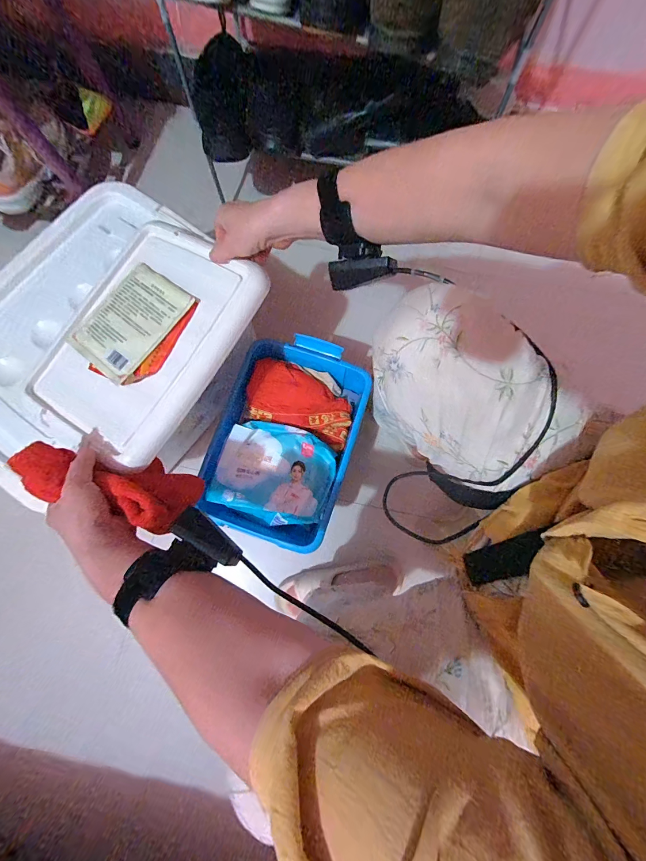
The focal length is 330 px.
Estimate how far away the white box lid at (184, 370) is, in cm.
43.3
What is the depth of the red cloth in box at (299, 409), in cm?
57.3
